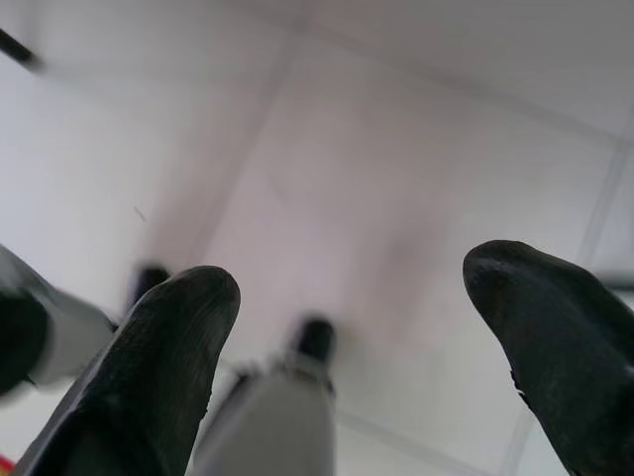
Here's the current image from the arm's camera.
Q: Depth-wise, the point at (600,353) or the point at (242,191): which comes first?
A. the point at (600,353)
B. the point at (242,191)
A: A
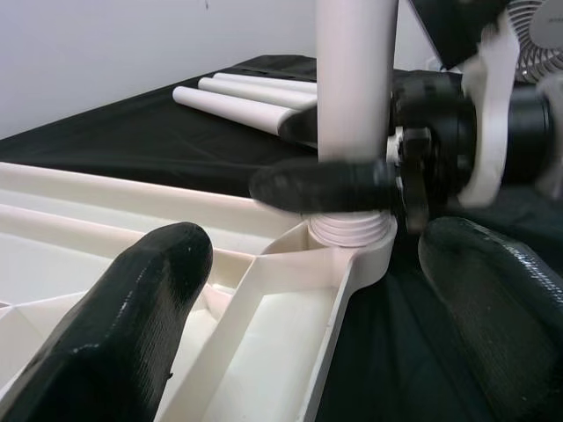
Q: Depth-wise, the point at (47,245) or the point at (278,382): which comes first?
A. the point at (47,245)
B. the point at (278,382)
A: B
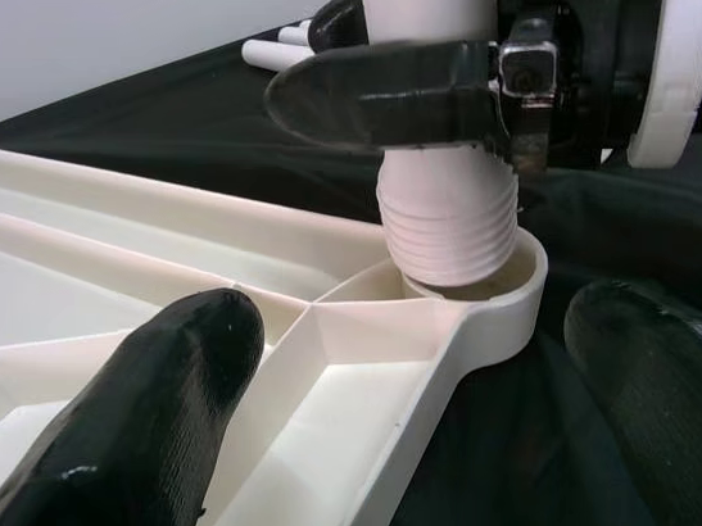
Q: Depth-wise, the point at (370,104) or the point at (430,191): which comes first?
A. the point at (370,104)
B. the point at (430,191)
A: A
